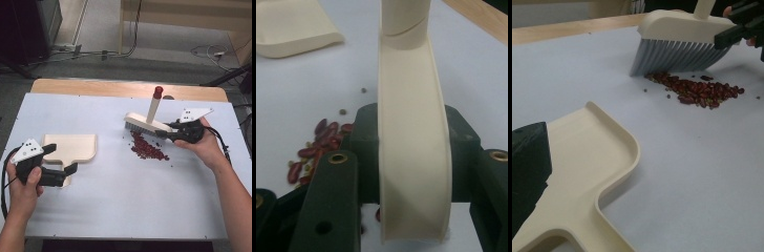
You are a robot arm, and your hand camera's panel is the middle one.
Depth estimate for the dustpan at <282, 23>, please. 31.0 cm
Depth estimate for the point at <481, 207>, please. 7.1 cm
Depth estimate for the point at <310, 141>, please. 18.2 cm
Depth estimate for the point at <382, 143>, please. 7.9 cm
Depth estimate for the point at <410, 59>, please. 9.5 cm
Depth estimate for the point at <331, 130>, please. 18.6 cm
